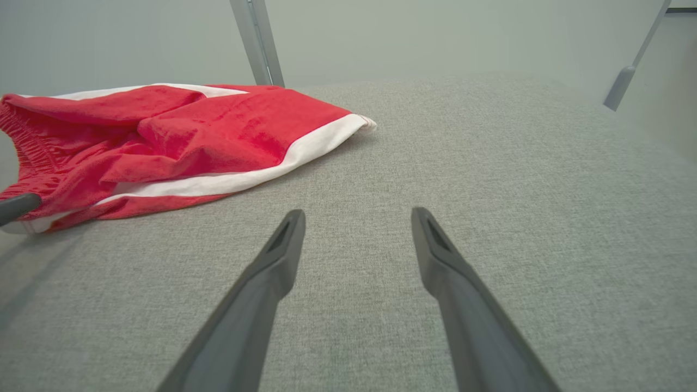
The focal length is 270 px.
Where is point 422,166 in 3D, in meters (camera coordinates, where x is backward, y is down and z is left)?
(-0.227, -0.024, -0.064)

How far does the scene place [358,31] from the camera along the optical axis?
64.6 centimetres

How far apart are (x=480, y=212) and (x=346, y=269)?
0.103 meters

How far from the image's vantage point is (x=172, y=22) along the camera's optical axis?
610 millimetres

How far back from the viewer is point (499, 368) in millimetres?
55

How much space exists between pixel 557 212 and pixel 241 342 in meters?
0.213

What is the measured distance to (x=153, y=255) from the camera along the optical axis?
0.595ft

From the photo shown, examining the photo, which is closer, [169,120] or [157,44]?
[169,120]

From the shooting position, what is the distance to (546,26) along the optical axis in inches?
25.14

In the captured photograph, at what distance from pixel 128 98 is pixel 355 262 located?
10.58 inches

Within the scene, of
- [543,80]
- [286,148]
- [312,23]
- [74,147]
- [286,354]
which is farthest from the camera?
[312,23]

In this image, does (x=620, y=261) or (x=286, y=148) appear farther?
(x=286, y=148)

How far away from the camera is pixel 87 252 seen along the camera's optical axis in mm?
187

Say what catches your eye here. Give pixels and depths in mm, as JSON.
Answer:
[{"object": "metal post", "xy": [257, 40], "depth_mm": 652}, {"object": "garment", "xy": [179, 142], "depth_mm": 217}]

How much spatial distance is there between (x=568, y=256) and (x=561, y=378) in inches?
2.88

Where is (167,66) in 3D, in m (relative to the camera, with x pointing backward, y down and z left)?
(-0.674, -0.327, 0.464)

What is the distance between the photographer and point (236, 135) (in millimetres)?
236

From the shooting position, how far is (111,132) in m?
0.263
